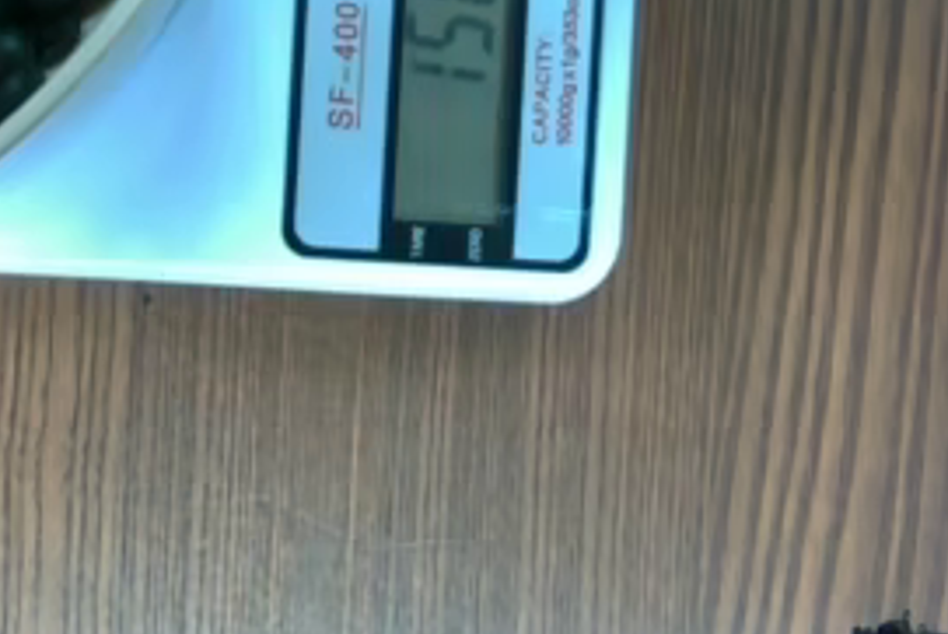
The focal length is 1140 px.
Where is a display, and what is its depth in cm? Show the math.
Position in the image: (449, 173)
Endpoints: (399, 76), (504, 81)
Size in the image = sqrt((504 - 399)**2 + (81 - 76)**2) = 105 px
Actual size ~ 1.9 cm
Depth = focal length * actual size / size in the image = 1140 * 1.9 / 105 = 20.6 cm
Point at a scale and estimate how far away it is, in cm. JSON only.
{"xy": [355, 138], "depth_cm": 19.9}
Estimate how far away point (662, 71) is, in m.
0.220
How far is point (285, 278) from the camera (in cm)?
19.8
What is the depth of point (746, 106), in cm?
22.1
